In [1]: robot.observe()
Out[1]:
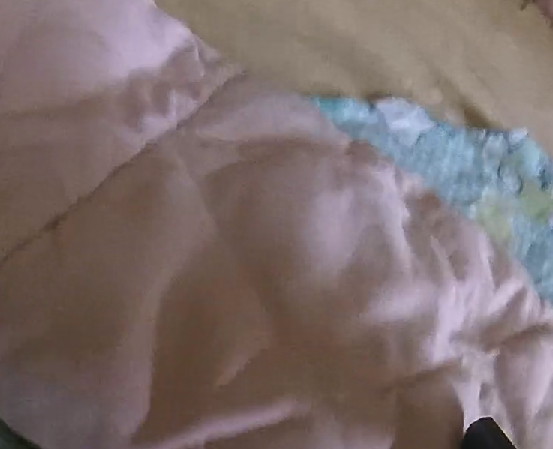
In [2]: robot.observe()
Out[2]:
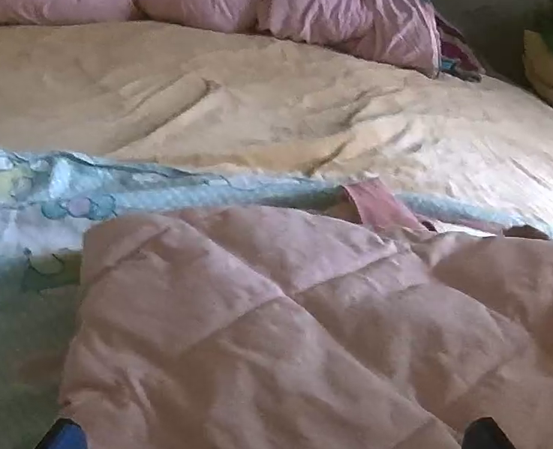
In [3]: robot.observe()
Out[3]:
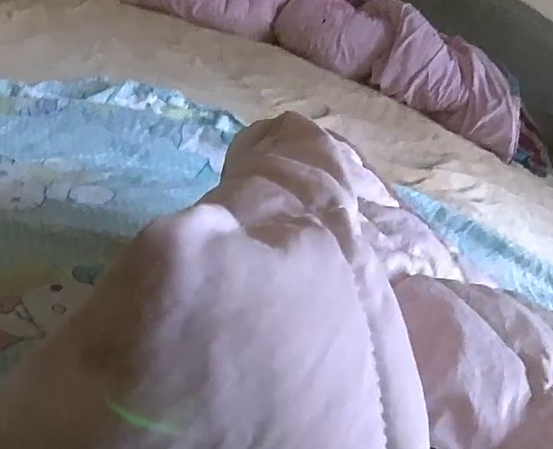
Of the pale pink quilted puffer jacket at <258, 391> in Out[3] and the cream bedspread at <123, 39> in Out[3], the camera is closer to the pale pink quilted puffer jacket.
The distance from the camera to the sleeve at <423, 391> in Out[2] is 16.0 cm.
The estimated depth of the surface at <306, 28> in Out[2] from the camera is 109.0 cm.
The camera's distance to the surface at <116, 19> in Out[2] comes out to 107.9 cm.
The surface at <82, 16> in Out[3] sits 92.1 cm from the camera.
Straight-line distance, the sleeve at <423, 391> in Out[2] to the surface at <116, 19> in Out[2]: 119.8 cm.
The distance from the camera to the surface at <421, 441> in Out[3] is 6.9 cm.
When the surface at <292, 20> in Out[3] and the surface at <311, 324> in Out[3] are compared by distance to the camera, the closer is the surface at <311, 324> in Out[3].
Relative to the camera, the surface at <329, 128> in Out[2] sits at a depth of 60.5 cm.
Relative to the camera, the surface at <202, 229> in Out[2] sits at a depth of 22.2 cm.
